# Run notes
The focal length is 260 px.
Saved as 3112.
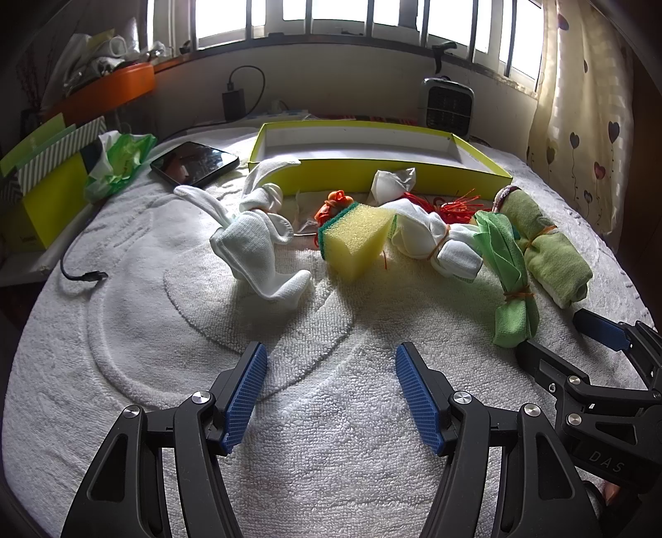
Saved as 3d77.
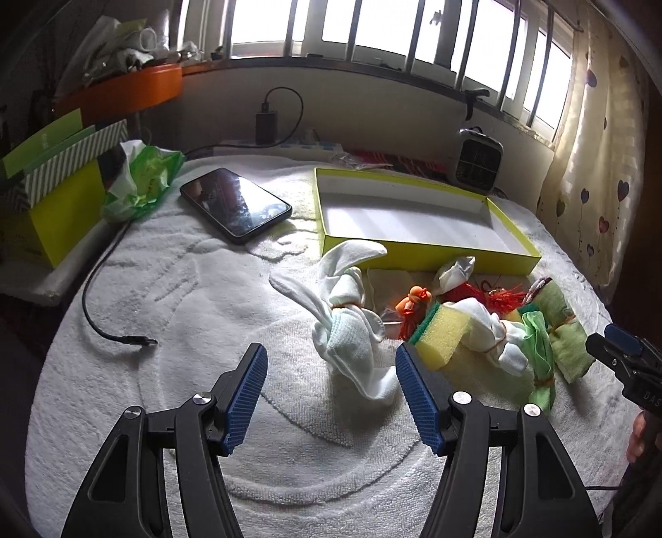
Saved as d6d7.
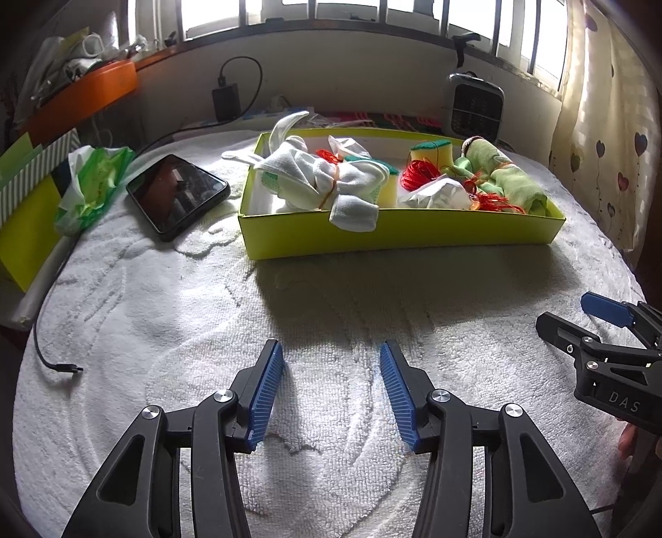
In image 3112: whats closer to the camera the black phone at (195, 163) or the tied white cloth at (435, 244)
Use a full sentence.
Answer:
Comparing the black phone at (195, 163) with the tied white cloth at (435, 244), the nearer to the camera is the tied white cloth.
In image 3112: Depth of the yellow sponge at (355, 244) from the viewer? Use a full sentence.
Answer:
The distance between the lens and the yellow sponge at (355, 244) is 131 millimeters.
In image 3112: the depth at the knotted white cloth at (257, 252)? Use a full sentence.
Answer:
Looking through the camera, the knotted white cloth at (257, 252) is about 134 millimeters away.
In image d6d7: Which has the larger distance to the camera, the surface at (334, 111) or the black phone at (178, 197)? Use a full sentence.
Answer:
When the surface at (334, 111) and the black phone at (178, 197) are compared by camera distance, the farther is the surface at (334, 111).
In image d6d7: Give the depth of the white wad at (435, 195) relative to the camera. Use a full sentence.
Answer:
The distance from the camera to the white wad at (435, 195) is 165 millimeters.
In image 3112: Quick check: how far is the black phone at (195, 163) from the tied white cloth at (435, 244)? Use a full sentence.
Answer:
Between the black phone at (195, 163) and the tied white cloth at (435, 244), the distance is 280 millimeters.
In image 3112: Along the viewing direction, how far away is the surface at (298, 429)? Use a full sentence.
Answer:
Measured from the camera, the surface at (298, 429) is 95 millimeters away.
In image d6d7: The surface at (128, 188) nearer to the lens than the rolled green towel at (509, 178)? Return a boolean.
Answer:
false
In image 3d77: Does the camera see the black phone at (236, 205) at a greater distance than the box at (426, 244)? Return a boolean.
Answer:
true
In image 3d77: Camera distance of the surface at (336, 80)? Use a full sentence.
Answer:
The z-distance from the camera to the surface at (336, 80) is 432 millimeters.
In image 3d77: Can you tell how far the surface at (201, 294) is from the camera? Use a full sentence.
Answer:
Seen from the camera, the surface at (201, 294) lies at a depth of 185 millimeters.
